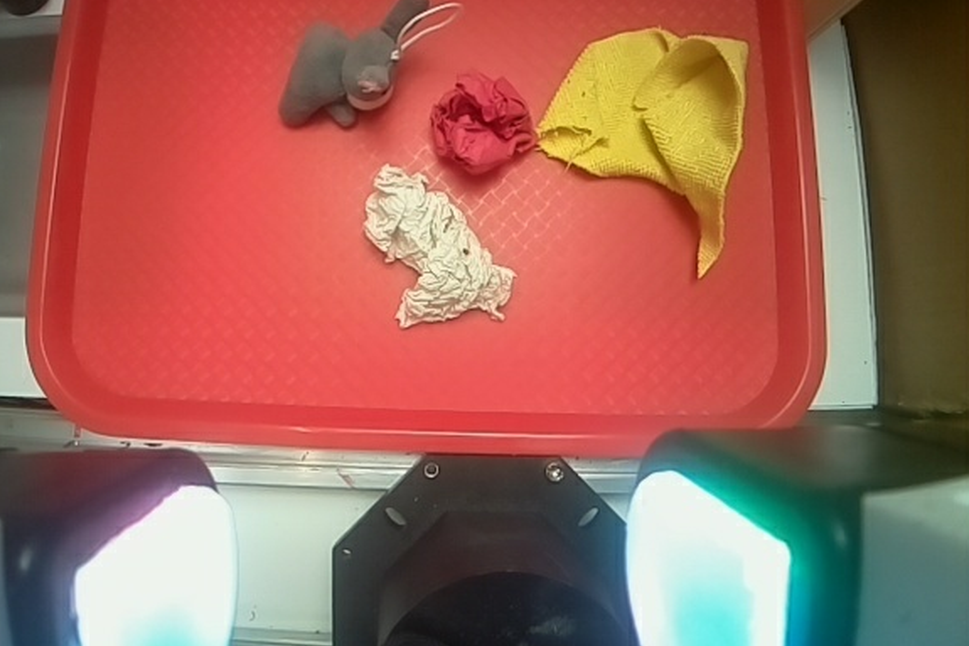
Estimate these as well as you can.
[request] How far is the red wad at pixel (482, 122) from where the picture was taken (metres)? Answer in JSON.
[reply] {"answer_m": 0.271}
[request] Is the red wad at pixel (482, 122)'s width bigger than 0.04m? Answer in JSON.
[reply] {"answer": true}
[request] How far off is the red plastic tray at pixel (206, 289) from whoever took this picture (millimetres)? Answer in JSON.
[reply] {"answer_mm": 296}
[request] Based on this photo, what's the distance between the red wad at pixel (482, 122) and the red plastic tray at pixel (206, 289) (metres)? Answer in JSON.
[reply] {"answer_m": 0.168}
